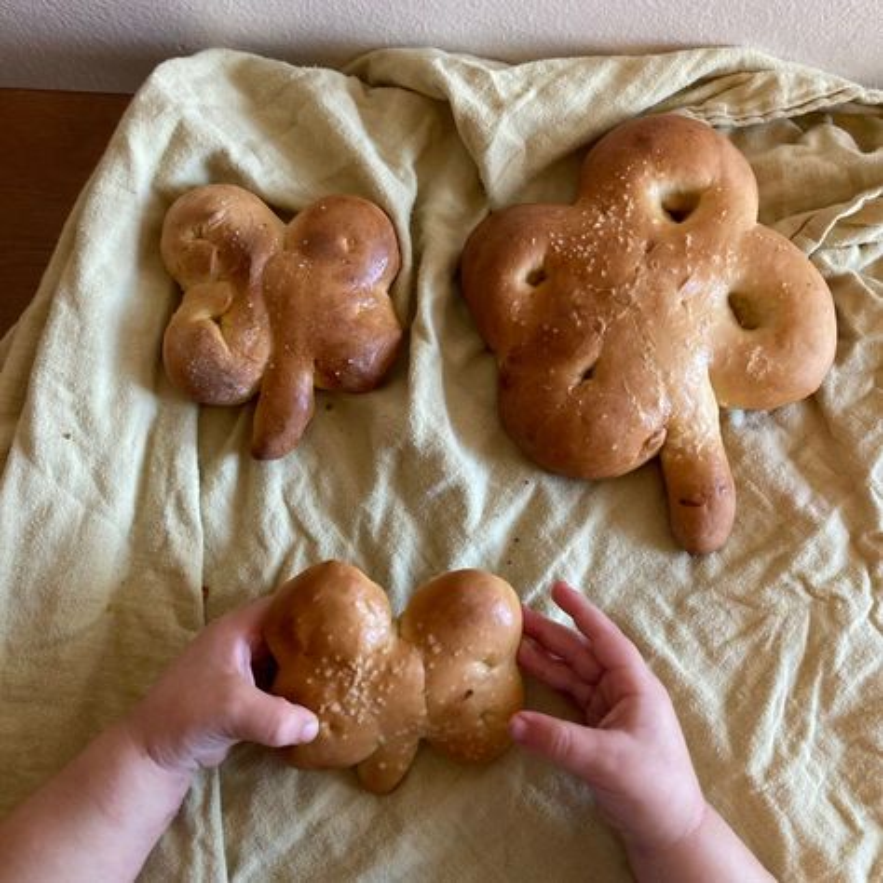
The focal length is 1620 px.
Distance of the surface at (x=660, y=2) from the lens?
0.737 meters
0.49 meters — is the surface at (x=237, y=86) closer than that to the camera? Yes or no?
No
